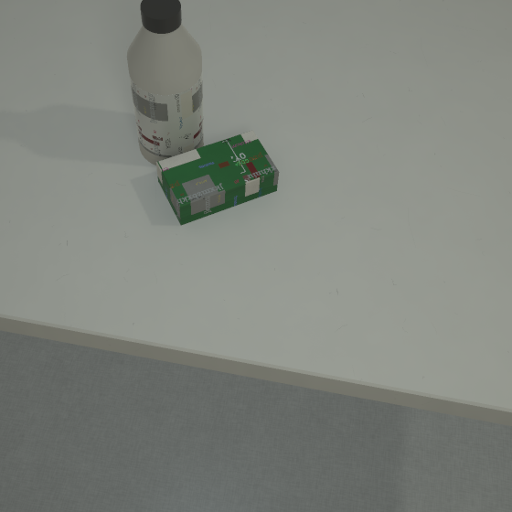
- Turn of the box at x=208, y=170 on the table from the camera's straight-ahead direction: 60 deg
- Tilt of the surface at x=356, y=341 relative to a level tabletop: 0 deg
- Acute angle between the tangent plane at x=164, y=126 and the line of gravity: 0 deg
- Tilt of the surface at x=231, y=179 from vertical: 90 deg
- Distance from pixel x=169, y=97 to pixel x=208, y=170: 3 inches
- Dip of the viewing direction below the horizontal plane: 58 deg
